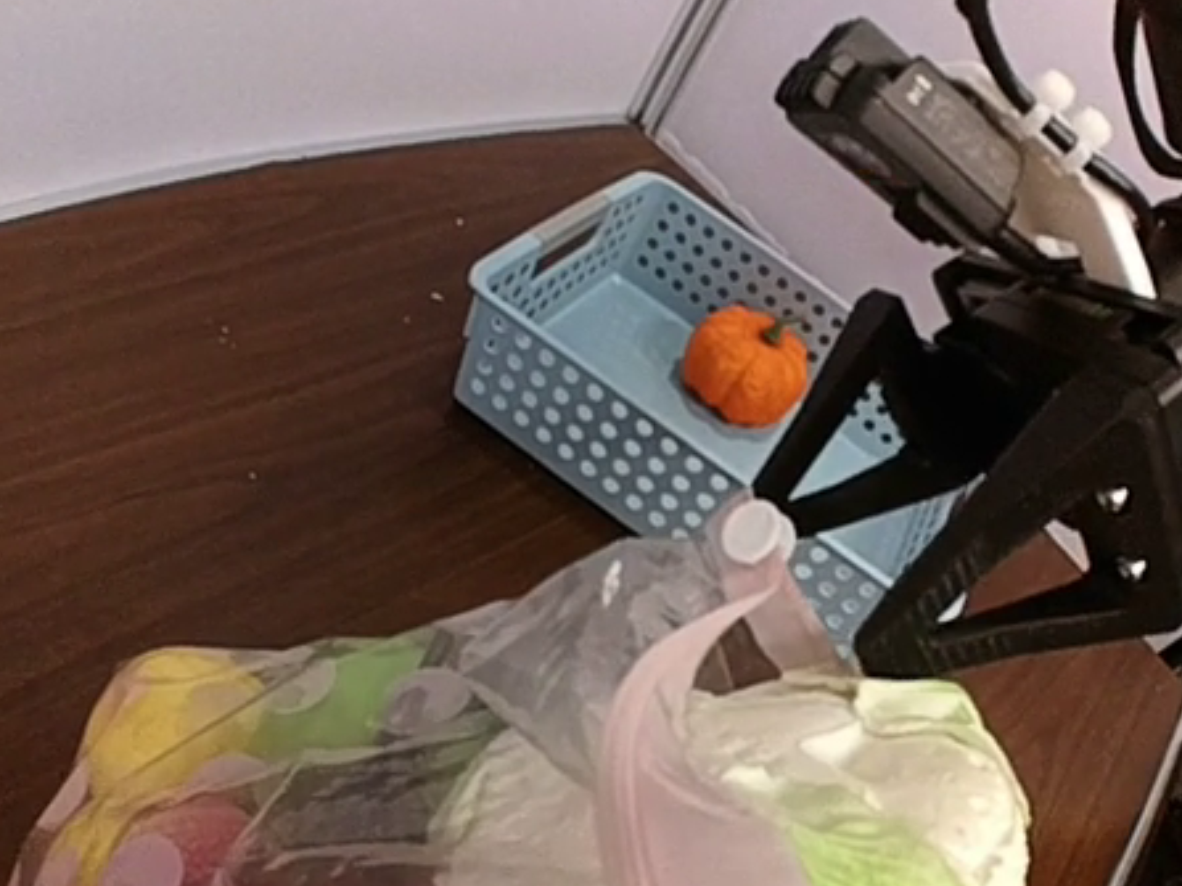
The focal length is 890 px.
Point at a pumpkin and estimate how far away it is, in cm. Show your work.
Pixel: (744, 361)
Endpoints: (707, 405), (787, 325)
Size in the image = sqrt((787 - 707)**2 + (405 - 325)**2) = 113 px
Physical size ~ 7.3 cm
Distance = focal length * physical size / size in the image = 890 * 7.3 / 113 = 57.5 cm
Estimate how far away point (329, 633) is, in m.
0.357
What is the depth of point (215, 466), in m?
0.375
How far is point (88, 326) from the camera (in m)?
0.381
